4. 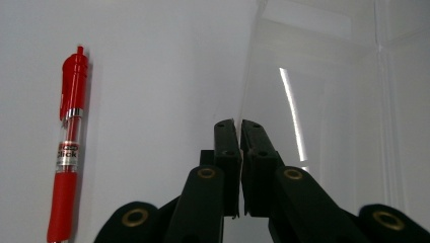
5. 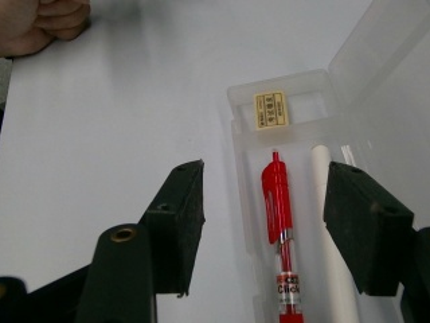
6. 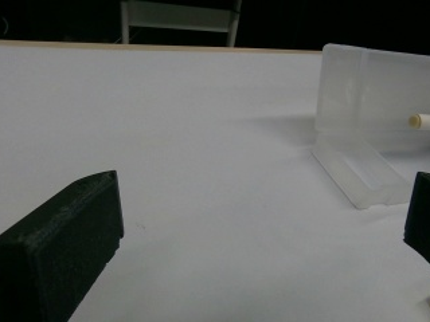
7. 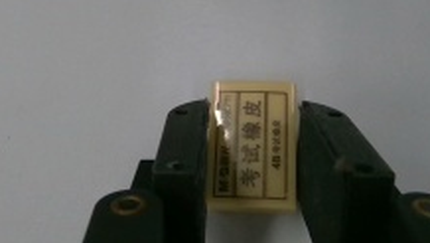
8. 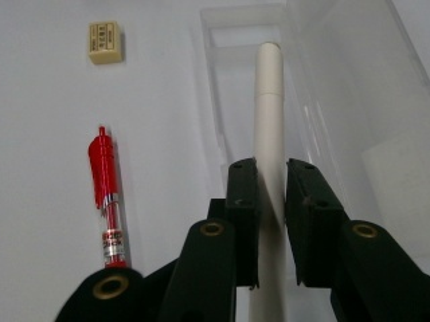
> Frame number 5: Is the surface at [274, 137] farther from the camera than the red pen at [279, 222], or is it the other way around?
the surface at [274, 137]
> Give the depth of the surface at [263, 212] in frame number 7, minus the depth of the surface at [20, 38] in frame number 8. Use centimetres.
-15.8 centimetres
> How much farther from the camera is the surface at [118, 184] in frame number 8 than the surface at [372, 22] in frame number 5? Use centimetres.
5.0 centimetres
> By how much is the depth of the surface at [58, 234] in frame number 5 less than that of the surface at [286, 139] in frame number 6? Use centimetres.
6.4 centimetres
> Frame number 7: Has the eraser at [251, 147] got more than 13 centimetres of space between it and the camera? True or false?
false
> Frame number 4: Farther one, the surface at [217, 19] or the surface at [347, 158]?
the surface at [217, 19]
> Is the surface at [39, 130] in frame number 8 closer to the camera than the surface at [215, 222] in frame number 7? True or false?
false
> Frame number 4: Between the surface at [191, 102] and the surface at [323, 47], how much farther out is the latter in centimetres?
3.1 centimetres
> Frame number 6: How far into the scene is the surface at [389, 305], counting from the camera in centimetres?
15.1 centimetres
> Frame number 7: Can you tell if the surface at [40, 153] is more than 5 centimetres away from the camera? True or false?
true
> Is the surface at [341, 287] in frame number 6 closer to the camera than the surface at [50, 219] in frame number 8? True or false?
true
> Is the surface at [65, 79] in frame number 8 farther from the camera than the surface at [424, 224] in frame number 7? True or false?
true
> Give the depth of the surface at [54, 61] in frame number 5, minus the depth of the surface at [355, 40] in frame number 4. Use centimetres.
9.6 centimetres
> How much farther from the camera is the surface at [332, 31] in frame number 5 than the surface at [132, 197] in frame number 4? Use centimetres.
9.5 centimetres
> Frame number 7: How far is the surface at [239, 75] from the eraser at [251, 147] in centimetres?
3.8 centimetres
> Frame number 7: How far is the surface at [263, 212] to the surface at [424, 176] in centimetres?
4.6 centimetres
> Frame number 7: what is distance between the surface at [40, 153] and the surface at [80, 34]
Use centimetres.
4.0 centimetres
